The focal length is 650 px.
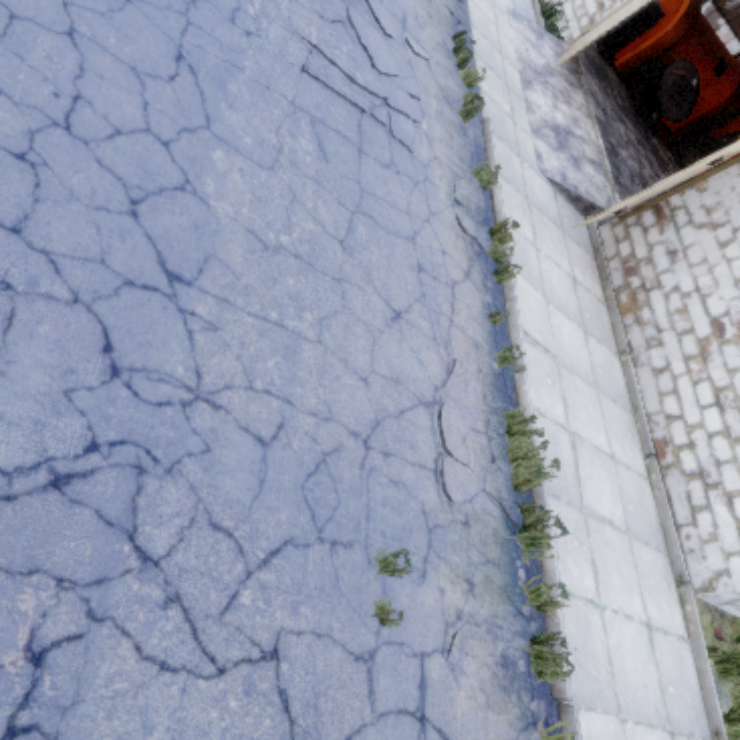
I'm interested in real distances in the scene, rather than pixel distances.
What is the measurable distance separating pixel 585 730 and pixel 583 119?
11.3 metres

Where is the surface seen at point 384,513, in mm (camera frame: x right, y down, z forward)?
(73, 1128, 5391)

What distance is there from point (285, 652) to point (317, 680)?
31cm

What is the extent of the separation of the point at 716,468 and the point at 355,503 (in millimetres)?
6494

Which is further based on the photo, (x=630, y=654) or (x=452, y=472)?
(x=630, y=654)

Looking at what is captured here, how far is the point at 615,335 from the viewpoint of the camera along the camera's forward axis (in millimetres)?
10830

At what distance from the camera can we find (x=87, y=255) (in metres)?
4.09

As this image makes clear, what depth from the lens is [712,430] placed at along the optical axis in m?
9.81

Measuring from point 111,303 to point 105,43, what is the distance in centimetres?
240

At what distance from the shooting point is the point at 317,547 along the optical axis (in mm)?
4745

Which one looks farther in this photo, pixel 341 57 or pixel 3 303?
pixel 341 57

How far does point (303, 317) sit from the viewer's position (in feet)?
18.0

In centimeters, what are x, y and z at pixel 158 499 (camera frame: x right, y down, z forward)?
(-132, 78, 392)

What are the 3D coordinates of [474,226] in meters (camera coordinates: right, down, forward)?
(1.32, -1.91, 8.56)

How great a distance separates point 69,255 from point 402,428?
3.24m

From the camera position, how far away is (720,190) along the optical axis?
36.4 ft

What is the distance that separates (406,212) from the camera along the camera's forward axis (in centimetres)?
745

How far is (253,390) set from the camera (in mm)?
4786

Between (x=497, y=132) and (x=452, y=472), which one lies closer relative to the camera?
(x=452, y=472)

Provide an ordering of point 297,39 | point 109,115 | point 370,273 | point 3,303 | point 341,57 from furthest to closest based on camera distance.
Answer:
point 341,57, point 297,39, point 370,273, point 109,115, point 3,303

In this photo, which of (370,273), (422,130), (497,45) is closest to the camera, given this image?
(370,273)

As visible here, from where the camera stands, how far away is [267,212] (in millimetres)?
5614

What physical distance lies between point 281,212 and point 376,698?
3.92 m
